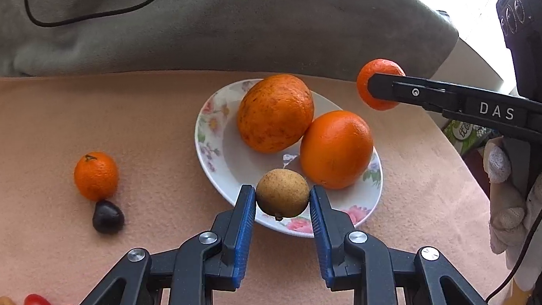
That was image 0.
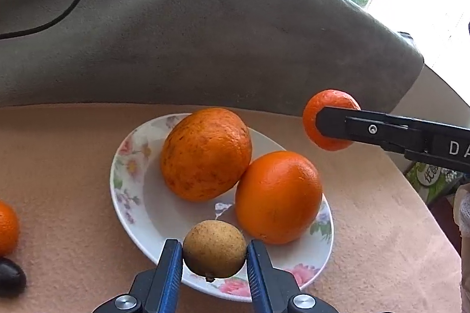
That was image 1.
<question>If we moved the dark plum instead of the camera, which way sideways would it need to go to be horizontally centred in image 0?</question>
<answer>right</answer>
